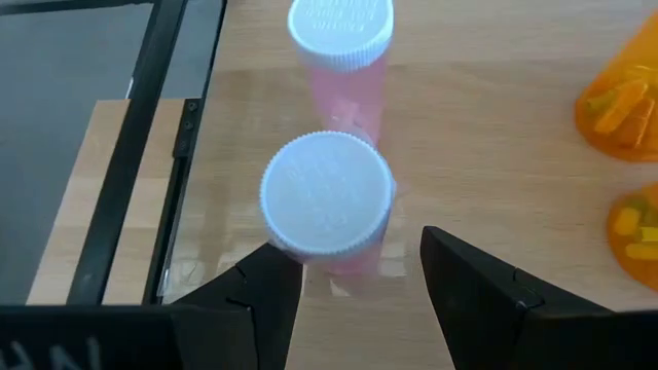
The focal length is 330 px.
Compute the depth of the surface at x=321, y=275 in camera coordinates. 12.4 centimeters.
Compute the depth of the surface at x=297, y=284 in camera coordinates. 9.8 centimeters.
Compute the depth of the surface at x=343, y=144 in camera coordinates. 7.3 centimeters.
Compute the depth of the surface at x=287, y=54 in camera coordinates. 16.3 centimeters.
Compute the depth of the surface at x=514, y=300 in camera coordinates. 6.1 centimeters.
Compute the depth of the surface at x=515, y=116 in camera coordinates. 13.6 centimeters.
